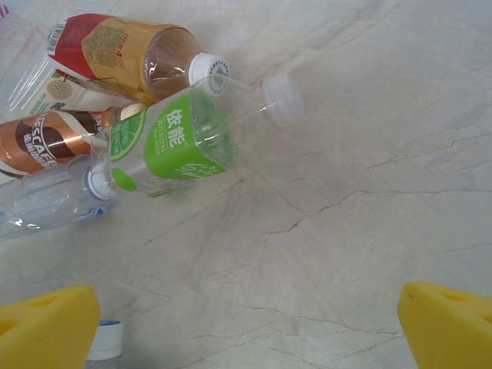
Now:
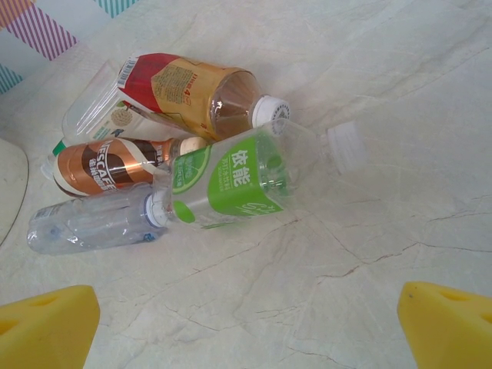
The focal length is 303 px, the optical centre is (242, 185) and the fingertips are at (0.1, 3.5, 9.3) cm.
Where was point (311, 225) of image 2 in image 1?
[256, 183]
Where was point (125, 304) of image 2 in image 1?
[80, 282]
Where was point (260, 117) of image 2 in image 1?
[196, 75]
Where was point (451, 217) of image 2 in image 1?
[386, 163]
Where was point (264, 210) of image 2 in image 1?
[206, 171]
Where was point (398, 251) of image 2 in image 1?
[338, 201]
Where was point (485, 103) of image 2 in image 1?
[417, 47]
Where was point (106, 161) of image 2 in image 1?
[42, 136]
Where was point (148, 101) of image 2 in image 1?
[82, 68]
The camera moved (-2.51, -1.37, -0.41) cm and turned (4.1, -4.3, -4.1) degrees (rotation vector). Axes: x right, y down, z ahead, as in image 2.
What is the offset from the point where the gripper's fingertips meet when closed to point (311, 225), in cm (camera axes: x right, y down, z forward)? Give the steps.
In image 1: (256, 183)
Lens distortion: small
Corrected for the turn = (256, 183) rotated by (-4.1, 4.3, 4.1) degrees = (278, 207)
Shift in x = 278 - 311 = -33 px
Pixels from centre = 278 - 242 = 36 px
Depth = (focal length · move right - pixels from centre · move ahead) / shift = (303 · (-2.51) - 36 · (-0.41)) / (-33) = (-760.53 - (-14.76)) / (-33) = -745.77 / (-33) = 22.6 cm
Right of the camera = (x - centre x) · depth / focal length = (311 - 242) · 22.6 / 303 = 5.1 cm
Down from the camera = (y - centre y) · depth / focal length = (225 - 185) · 22.6 / 303 = 3.0 cm
Offset = (right, down, depth) - fingertips = (5.1, 3.0, 22.6) - (0.1, 3.5, 9.3) = (5.0, -0.5, 13.3) cm
Between the fingers? no
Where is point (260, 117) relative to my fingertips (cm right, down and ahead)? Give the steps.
In image 1: (196, 75)
Lens distortion: small
Corrected for the turn = (196, 75) rotated by (-4.1, 4.3, 4.1) degrees = (227, 98)
Shift in x = 227 - 260 = -33 px
Pixels from centre = 227 - 242 = -15 px
Depth = (focal length · move right - pixels from centre · move ahead) / shift = (303 · (-2.51) - (-15) · (-0.41)) / (-33) = (-760.53 - 6.15) / (-33) = -766.68 / (-33) = 23.2 cm
Right of the camera = (x - centre x) · depth / focal length = (260 - 242) · 23.2 / 303 = 1.4 cm
Down from the camera = (y - centre y) · depth / focal length = (117 - 185) · 23.2 / 303 = -5.2 cm
Offset = (right, down, depth) - fingertips = (1.4, -5.2, 23.2) - (0.1, 3.5, 9.3) = (1.3, -8.7, 13.9) cm
Between the fingers? no
